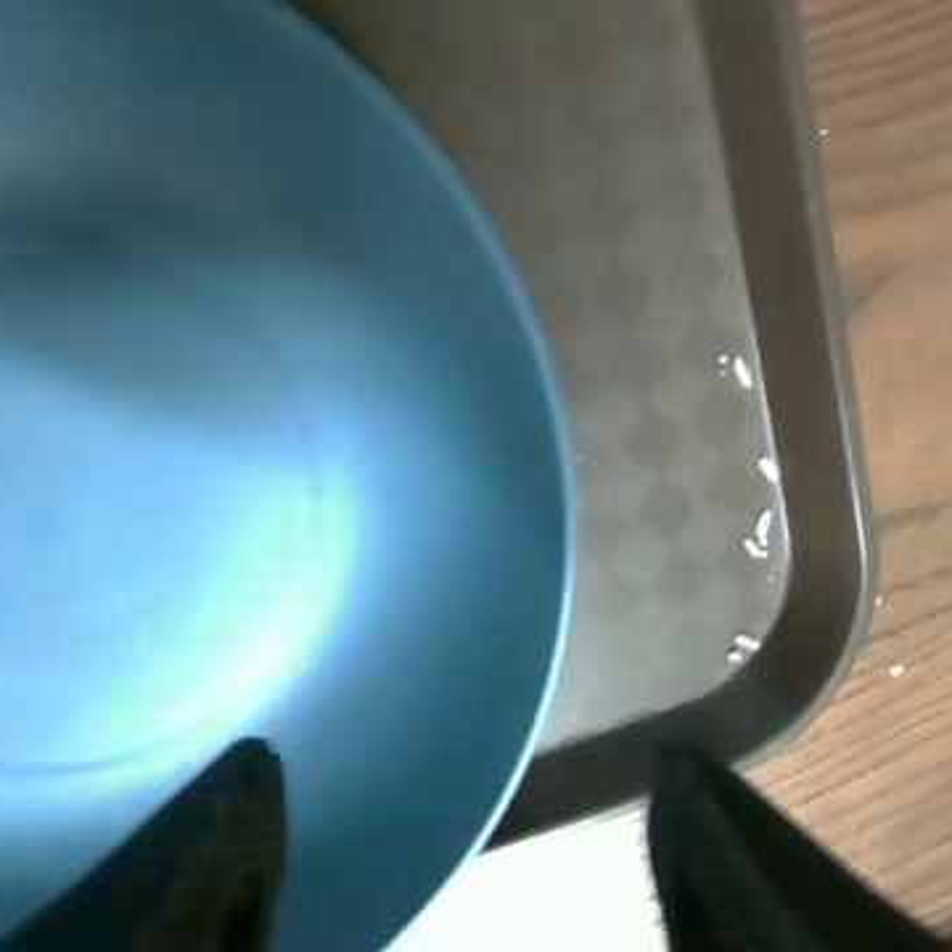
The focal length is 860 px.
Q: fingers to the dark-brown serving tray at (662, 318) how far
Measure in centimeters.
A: Roughly 13.2 centimeters.
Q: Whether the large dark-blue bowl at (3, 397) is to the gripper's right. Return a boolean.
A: false
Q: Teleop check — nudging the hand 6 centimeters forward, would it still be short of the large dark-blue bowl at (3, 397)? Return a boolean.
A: true
